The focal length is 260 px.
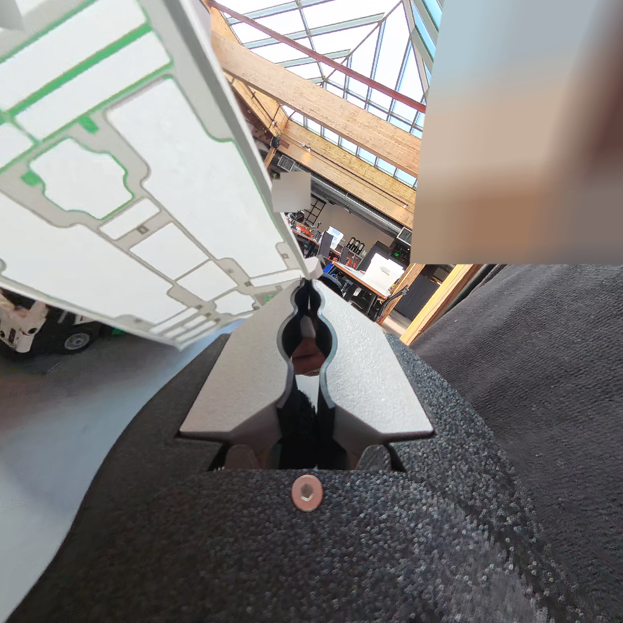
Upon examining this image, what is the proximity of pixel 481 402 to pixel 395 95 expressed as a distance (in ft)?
20.957

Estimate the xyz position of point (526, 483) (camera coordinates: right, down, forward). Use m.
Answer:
(0.127, 0.102, 0.154)

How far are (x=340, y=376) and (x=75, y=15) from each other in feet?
0.357

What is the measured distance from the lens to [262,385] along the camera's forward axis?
0.250ft

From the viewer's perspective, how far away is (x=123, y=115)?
0.077 meters

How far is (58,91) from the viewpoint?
6.9 cm

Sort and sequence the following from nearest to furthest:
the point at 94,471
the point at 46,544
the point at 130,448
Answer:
the point at 130,448 < the point at 46,544 < the point at 94,471

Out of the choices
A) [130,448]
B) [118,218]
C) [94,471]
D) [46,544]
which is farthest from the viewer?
[94,471]

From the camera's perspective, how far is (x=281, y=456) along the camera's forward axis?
24.1 cm

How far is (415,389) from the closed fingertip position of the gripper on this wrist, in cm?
9.1

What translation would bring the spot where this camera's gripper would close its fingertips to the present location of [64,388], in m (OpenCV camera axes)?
(-0.197, 0.076, 0.055)

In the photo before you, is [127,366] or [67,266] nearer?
[67,266]

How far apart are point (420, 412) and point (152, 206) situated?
0.386ft

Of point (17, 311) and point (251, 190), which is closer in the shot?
point (251, 190)

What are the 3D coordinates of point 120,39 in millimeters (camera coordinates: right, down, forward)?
(-46, -65, 63)

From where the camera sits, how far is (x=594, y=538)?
0.401 ft

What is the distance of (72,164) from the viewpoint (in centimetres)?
8.3

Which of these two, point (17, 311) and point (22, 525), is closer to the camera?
point (22, 525)

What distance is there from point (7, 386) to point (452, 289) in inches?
37.02

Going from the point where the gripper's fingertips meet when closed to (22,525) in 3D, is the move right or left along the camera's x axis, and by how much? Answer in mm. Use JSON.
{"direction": "left", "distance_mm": 152}

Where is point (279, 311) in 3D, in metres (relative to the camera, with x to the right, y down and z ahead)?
(-0.013, 0.000, 0.109)

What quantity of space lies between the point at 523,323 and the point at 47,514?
33.6cm

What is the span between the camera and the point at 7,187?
8.1 centimetres

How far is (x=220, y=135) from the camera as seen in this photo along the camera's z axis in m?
0.090

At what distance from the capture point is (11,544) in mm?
131

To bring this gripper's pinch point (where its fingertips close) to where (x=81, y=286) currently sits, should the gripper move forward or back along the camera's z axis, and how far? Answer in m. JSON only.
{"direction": "back", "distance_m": 0.037}

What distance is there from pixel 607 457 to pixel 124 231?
25.2 cm
